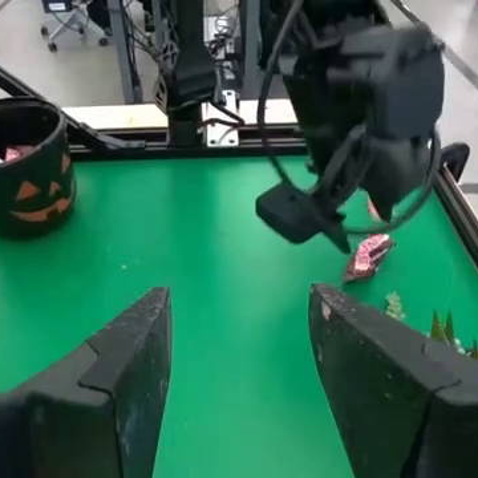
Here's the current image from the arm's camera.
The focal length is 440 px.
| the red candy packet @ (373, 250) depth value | 19.7 in |
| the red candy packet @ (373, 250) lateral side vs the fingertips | Right |
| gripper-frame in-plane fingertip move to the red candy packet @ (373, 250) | Right 7.7 in, down 5.3 in |
